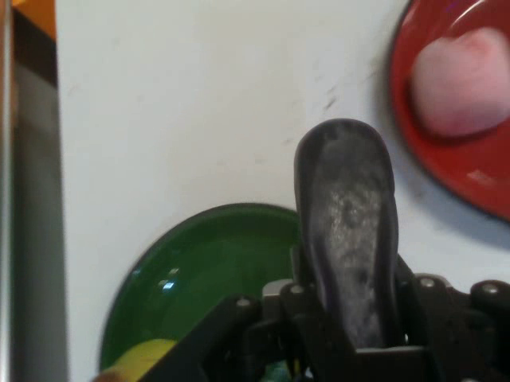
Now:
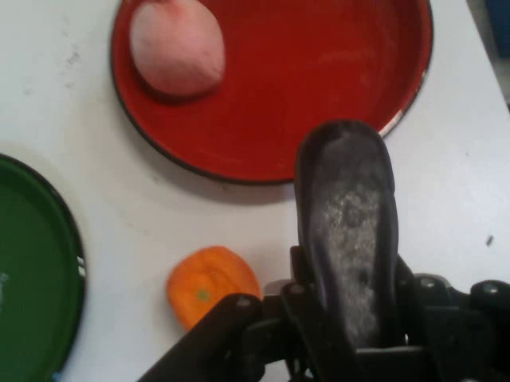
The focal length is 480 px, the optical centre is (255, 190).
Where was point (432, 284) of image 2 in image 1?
on the gripper
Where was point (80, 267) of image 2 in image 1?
hidden
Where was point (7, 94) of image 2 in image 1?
[271, 144]
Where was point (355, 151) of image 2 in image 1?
moved
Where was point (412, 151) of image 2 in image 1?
out of view
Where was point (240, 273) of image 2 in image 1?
out of view
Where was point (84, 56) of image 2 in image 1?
[342, 101]
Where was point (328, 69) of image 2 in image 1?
out of view
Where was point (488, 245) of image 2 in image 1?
out of view
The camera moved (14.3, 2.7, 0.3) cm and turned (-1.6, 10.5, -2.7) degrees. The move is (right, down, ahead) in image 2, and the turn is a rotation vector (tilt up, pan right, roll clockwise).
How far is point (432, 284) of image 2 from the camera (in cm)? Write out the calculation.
Same point in image 1: it moves with the camera, so can't triangulate
Depth ~ 13.9 cm
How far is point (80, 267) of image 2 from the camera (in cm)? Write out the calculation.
Same point in image 1: hidden, so can't triangulate
Depth ~ 34.1 cm
